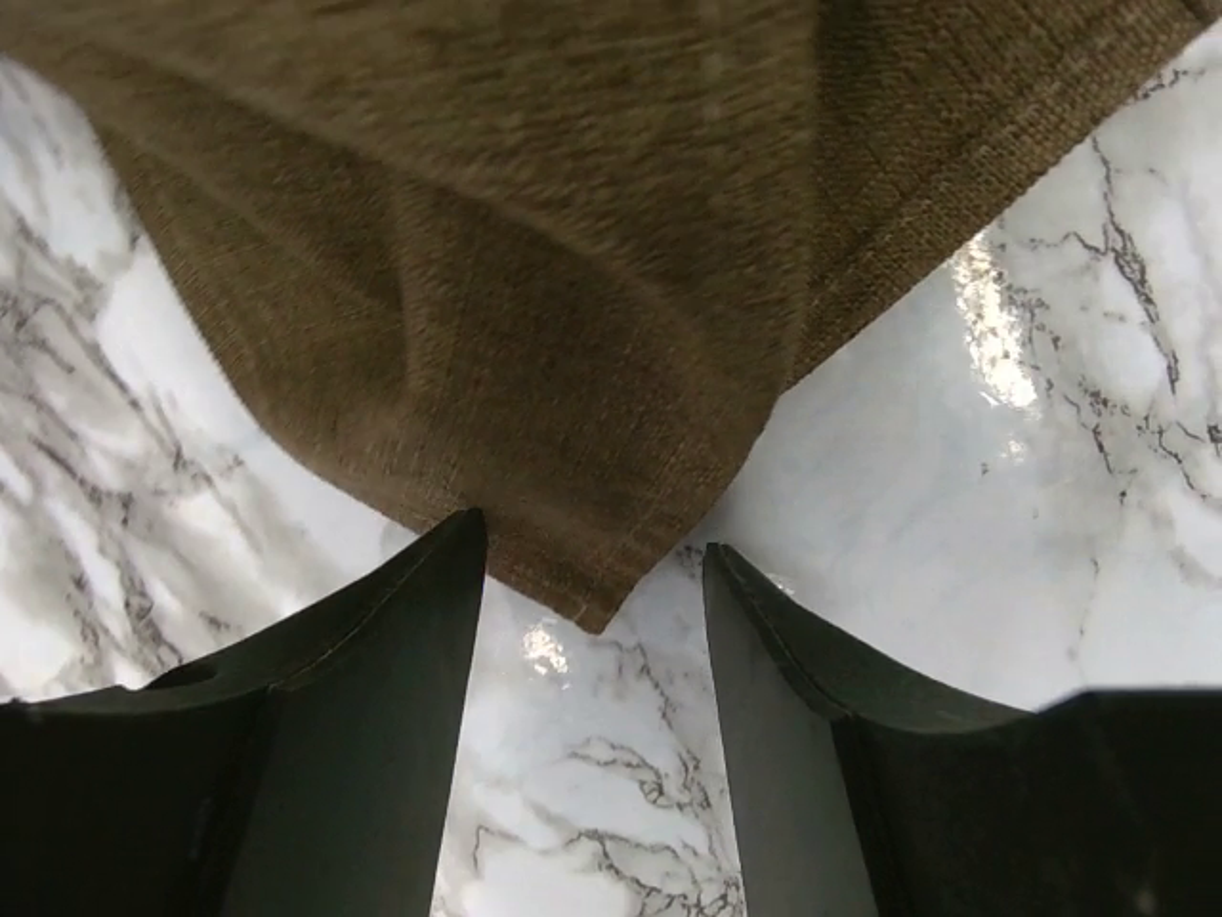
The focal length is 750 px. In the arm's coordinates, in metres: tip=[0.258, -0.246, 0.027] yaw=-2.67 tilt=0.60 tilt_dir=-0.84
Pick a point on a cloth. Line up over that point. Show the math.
Cloth: at (510, 256)
Going straight down, the gripper lands at: (589, 552)
Error right in the image: about -0.006 m
Error up in the image: about 0.058 m
Image right, in the arm's axes = (cos(yaw), sin(yaw)) = (cos(-2.67), sin(-2.67)) = (-0.891, -0.454)
Image up, in the arm's axes = (-sin(yaw), cos(yaw)) = (0.454, -0.891)
Move = error right * image right + error up * image up = -0.006 * (-0.891, -0.454) + 0.058 * (0.454, -0.891) = (0.032, -0.049) m
Goal = tip + move = (0.258, -0.246) + (0.032, -0.049) = (0.290, -0.295) m
Distance to move = sqrt(0.032^2 + (-0.049)^2) = 0.059 m
Lined up already (within 0.02 m)? 0.059 >= 0.02, so no
